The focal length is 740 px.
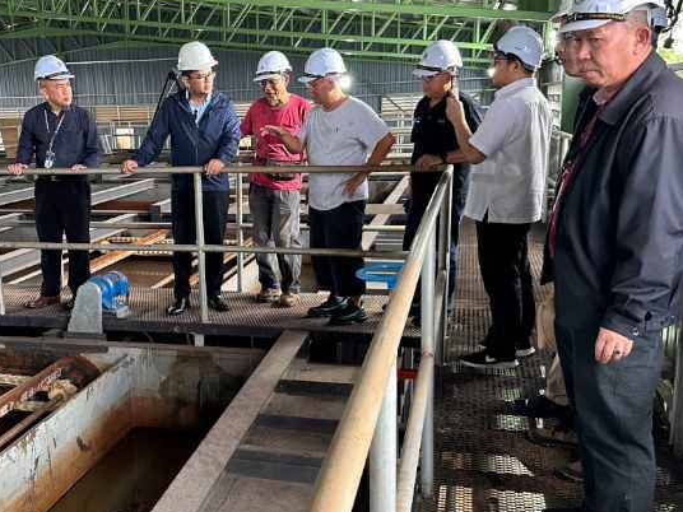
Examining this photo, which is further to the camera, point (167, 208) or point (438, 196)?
point (167, 208)

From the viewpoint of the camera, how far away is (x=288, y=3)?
1327 cm

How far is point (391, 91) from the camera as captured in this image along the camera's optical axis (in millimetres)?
36088

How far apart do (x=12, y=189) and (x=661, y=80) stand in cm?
1555

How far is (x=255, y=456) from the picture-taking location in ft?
12.7

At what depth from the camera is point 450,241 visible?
4.87m

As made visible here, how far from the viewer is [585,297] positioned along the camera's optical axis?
7.71 feet

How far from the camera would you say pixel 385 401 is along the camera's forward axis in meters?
1.28

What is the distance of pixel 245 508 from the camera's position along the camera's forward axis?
11.3 ft

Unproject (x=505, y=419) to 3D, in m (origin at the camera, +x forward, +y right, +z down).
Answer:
(3.72, 0.79, 0.80)

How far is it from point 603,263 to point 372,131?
2.71 metres

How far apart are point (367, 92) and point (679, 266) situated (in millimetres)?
34540

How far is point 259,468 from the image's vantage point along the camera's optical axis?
3.80 meters

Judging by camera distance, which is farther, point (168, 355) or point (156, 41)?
point (156, 41)

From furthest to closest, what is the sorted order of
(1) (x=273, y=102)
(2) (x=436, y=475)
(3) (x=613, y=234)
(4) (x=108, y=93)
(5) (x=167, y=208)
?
(4) (x=108, y=93), (5) (x=167, y=208), (1) (x=273, y=102), (2) (x=436, y=475), (3) (x=613, y=234)

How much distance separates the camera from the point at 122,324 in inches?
220

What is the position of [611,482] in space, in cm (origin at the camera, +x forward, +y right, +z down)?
(232, 80, 68)

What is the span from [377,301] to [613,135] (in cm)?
395

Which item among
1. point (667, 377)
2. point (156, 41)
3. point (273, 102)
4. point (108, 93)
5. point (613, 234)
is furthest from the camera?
point (108, 93)

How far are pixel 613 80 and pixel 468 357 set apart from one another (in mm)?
2455

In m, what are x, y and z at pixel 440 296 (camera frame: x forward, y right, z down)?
(3.91, 0.50, 0.21)

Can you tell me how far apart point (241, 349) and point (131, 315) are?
3.25 ft

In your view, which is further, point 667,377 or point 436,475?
point 667,377
